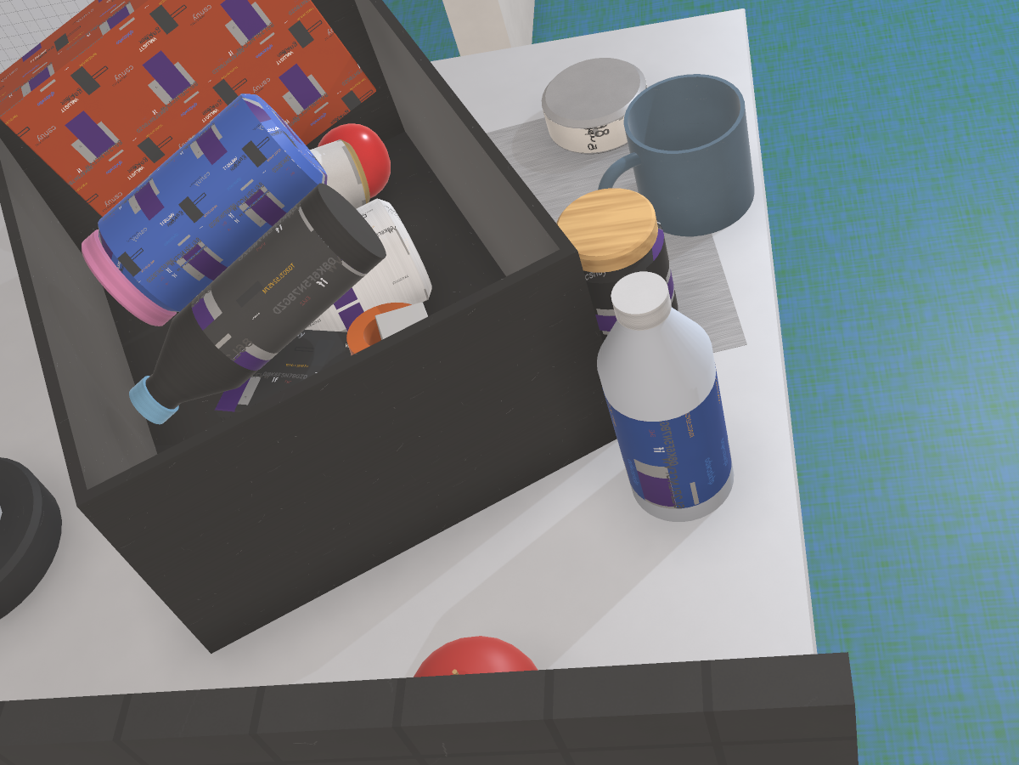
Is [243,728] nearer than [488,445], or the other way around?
[243,728]

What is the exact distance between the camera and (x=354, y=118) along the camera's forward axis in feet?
3.38

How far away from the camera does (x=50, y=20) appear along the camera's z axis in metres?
2.32

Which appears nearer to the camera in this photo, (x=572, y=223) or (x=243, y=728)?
(x=243, y=728)

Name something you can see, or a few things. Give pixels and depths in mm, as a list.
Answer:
- mug (695, 175): 858 mm
- jar (201, 210): 773 mm

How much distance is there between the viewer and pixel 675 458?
0.70m

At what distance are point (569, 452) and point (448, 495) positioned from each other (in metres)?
0.08

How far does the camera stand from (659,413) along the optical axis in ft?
2.20

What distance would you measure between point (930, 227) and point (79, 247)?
1.28m

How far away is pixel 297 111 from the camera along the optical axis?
35.31 inches

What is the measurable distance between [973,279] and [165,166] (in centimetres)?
130.4

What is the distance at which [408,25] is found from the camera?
8.196ft

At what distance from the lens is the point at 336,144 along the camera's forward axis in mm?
892

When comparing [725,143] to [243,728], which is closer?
[243,728]

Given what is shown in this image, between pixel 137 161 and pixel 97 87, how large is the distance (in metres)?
0.06

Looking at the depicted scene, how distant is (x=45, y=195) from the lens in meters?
0.96

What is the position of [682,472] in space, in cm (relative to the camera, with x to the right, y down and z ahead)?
(10.0, 5.2, 71.4)

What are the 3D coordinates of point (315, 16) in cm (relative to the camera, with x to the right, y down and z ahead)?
(-13.6, -25.5, 86.1)
